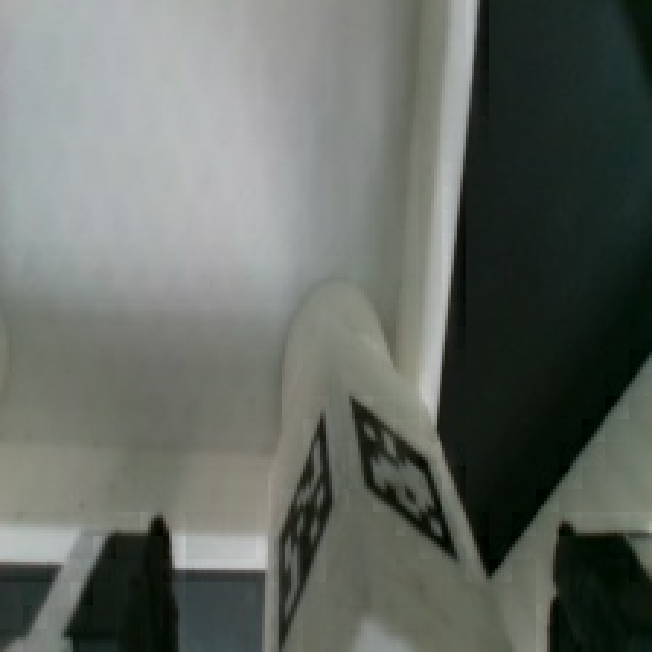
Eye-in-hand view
Q: Checking: how far is point (519, 621) from my camera right now?
A: 0.169 meters
Q: how much farther is point (621, 417) compared to point (80, 612)
A: 0.099 meters
Q: how much farther is point (516, 455) compared to point (53, 123)
A: 0.040 meters
Q: Tell me how far into the scene point (516, 333) sits, measured from the camera.
A: 0.159 meters
Q: What depth does the camera see point (100, 443) at?
A: 0.150 meters
Q: Tell me how far it is between point (621, 417) and point (80, 612).
A: 0.172 meters
